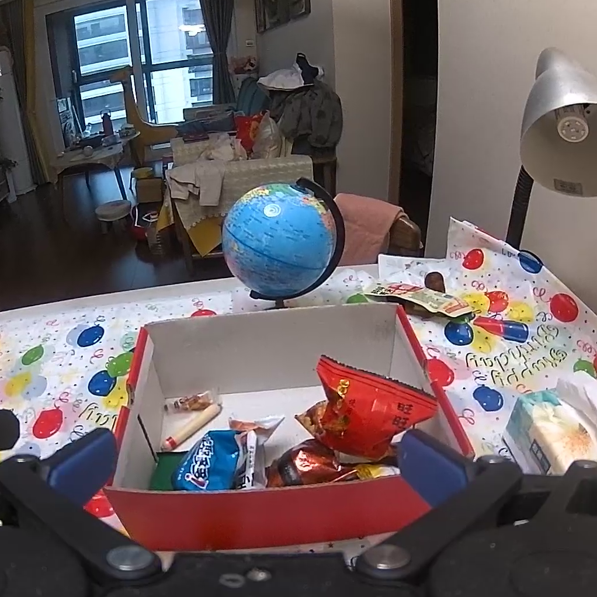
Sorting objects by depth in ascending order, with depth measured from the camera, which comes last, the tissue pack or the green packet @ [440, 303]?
The green packet
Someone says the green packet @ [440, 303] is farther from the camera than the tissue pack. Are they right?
Yes
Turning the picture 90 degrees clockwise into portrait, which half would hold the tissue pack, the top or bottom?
Bottom
